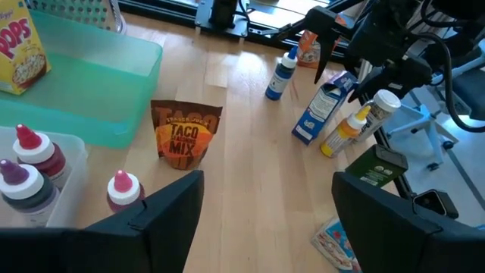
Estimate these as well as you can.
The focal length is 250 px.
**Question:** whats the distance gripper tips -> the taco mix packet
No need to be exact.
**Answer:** 22 cm

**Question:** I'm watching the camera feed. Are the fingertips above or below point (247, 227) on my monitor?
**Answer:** above

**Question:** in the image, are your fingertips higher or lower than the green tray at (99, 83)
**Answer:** lower

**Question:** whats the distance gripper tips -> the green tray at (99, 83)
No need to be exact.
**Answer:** 41 cm

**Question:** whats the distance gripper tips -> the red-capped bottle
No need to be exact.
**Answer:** 17 cm

